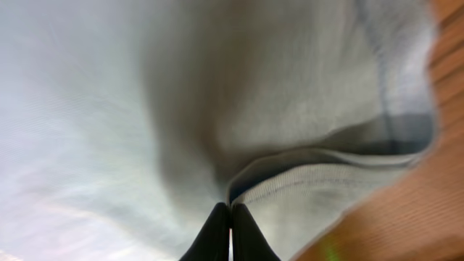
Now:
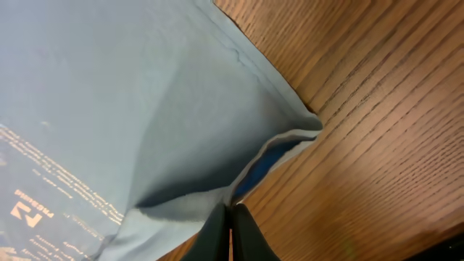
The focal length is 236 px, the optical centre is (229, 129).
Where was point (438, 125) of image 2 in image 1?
out of view
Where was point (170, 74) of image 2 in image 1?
out of view
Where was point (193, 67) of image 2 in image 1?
out of view
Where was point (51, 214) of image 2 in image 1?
out of view
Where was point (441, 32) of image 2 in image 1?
out of view
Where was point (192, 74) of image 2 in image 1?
out of view
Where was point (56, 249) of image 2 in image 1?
out of view
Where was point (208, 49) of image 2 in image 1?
out of view
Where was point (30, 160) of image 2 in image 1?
out of view
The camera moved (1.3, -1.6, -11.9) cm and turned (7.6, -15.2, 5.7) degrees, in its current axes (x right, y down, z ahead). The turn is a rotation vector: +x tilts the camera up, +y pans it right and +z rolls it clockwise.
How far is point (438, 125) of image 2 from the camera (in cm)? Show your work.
Match in image 1: out of view, so can't triangulate
Estimated depth ≈ 16.7 cm
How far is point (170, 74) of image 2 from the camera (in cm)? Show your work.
Match in image 1: out of view, so can't triangulate
Estimated depth ≈ 18.9 cm
